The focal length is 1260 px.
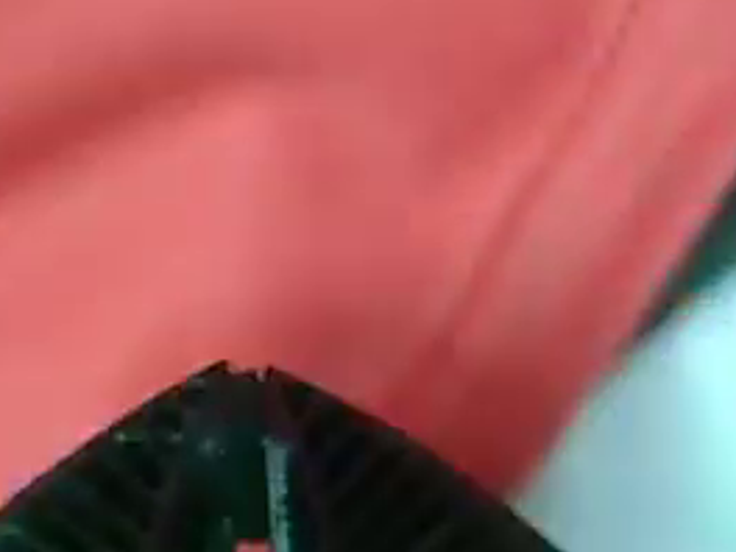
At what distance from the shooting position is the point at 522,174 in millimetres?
153

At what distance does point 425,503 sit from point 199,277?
0.192 ft

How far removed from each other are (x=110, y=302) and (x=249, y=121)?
31 millimetres

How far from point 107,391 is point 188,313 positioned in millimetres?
15

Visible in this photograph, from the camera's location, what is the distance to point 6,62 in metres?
0.15

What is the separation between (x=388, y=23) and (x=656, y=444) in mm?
61

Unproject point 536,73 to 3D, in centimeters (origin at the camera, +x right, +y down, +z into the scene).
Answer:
(2.0, -2.4, 14.9)

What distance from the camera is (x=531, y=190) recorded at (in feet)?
0.50

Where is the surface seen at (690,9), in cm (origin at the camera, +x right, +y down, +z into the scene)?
(3.7, -3.1, 14.6)

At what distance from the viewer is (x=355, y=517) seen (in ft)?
0.36

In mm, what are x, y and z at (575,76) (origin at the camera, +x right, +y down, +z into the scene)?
(24, -24, 149)

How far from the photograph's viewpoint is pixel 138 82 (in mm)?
148

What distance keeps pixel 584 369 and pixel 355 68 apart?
0.155 ft

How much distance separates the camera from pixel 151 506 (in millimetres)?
110

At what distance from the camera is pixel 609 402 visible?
0.16m

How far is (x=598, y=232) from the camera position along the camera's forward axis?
15.4cm

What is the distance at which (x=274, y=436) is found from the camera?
0.398 feet
